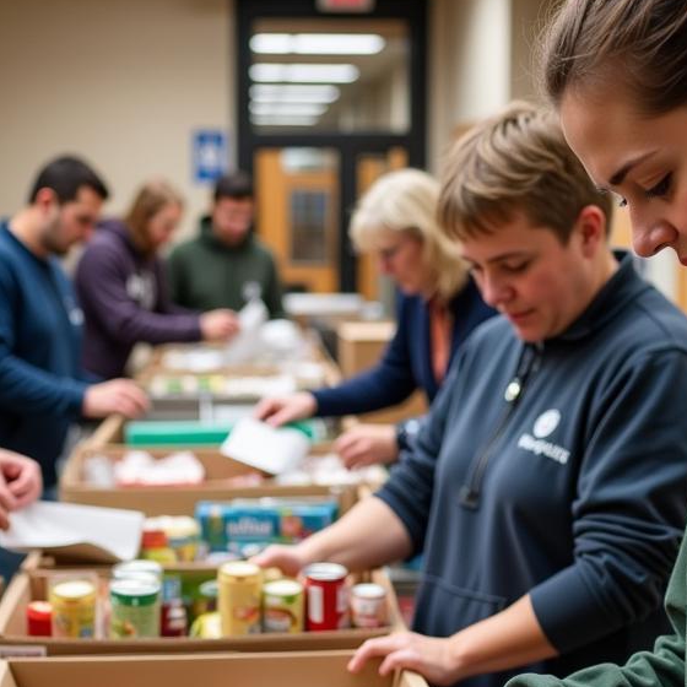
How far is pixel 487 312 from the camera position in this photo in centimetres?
321

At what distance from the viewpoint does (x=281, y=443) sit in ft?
10.6

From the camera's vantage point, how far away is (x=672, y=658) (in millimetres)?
1231

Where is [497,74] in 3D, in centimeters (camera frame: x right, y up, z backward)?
(101, 176, -819)

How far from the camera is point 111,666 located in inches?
67.6

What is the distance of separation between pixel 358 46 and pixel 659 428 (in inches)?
400

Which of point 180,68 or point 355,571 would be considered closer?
point 355,571

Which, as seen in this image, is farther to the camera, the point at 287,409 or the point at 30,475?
the point at 287,409

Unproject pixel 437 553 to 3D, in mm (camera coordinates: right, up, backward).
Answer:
(159, -357, -2068)

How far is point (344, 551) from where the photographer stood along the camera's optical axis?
2.22 m

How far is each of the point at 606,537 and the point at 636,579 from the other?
0.23 feet

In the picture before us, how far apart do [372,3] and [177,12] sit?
1.59 meters

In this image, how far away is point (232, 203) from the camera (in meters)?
6.39

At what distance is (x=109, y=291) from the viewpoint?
549 centimetres

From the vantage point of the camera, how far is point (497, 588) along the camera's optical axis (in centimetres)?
189

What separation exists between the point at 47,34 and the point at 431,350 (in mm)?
7584

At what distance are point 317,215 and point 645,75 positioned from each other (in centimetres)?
1211

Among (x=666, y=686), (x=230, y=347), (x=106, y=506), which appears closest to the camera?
(x=666, y=686)

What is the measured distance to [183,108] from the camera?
33.5 ft

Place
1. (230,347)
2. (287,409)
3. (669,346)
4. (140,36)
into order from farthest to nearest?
(140,36) → (230,347) → (287,409) → (669,346)

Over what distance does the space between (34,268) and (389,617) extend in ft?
7.38

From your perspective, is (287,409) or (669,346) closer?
(669,346)

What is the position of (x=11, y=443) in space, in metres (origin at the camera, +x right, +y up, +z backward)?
(-1.04, -0.31, -3.82)
